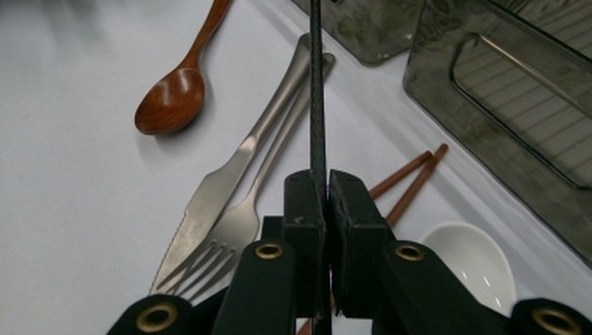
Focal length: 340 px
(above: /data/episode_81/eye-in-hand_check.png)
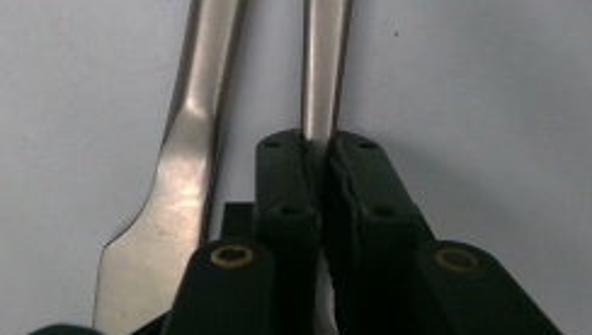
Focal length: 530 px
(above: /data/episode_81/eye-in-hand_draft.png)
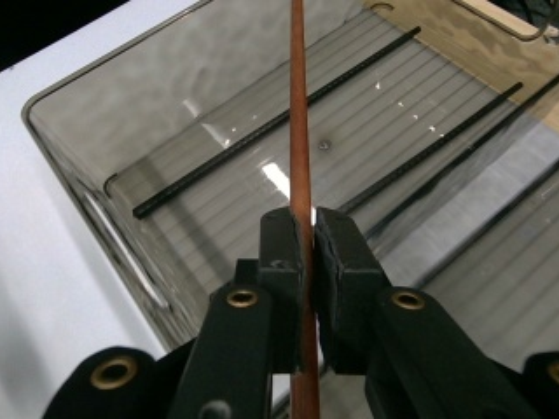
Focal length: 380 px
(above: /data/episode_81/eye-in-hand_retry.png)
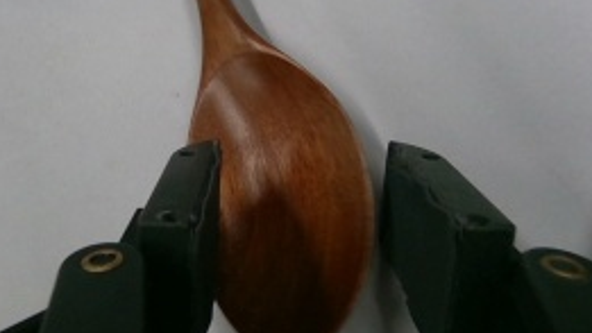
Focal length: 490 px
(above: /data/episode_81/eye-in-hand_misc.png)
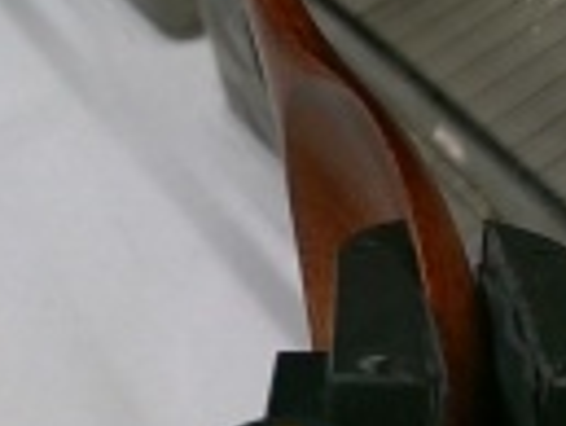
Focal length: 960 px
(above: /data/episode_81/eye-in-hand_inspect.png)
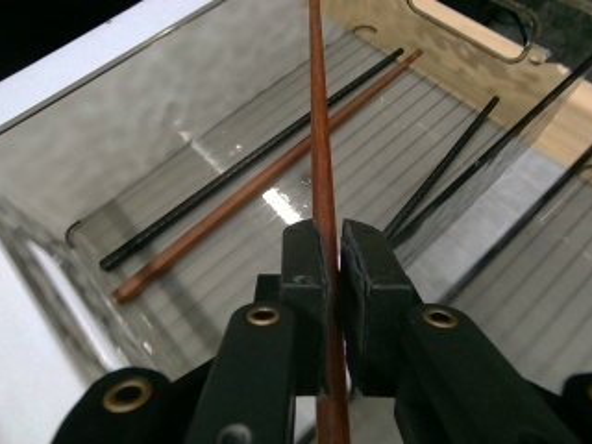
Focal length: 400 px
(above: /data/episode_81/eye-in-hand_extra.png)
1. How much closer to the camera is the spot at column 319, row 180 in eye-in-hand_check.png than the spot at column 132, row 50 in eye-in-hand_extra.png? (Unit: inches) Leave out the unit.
3.8
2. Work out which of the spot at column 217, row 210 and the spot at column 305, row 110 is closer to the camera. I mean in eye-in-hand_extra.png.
spot at column 217, row 210
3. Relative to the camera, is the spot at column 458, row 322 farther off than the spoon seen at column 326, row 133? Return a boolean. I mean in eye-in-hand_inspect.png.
false
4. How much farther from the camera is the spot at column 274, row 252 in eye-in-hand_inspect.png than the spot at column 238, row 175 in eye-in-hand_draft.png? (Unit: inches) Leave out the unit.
5.2
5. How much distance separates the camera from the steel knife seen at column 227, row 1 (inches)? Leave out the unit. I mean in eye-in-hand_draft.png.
4.0
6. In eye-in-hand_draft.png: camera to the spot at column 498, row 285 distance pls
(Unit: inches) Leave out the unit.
2.6
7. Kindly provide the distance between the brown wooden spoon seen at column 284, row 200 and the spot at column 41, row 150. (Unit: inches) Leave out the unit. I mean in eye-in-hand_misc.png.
3.1
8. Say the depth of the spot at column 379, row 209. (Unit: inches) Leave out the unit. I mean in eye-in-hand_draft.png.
2.9
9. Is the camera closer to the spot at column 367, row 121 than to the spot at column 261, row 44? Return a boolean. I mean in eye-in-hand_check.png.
true
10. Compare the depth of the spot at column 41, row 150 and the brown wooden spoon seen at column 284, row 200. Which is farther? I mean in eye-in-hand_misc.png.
spot at column 41, row 150
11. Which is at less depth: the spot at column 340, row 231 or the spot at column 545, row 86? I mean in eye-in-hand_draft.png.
spot at column 340, row 231
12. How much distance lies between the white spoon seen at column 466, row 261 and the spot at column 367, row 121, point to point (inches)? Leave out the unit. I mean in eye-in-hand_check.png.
3.9
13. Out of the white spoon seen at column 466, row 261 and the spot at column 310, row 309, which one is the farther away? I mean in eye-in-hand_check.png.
white spoon seen at column 466, row 261
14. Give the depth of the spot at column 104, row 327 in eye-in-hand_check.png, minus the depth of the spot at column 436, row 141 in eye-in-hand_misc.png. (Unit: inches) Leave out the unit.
1.5
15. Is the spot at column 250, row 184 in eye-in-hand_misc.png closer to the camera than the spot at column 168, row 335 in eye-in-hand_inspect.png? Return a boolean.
true
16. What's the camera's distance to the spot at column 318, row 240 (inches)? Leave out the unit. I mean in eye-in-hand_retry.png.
3.7
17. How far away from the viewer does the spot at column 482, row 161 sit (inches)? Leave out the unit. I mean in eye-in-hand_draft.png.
4.2
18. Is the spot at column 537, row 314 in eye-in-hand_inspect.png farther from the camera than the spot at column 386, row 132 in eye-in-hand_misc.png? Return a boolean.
false
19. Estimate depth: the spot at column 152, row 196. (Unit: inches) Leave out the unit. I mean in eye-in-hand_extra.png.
9.4
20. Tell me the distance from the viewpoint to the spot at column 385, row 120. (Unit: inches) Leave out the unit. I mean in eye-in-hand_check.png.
8.3
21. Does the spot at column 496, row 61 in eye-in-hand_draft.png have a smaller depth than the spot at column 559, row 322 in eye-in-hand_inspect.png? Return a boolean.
false
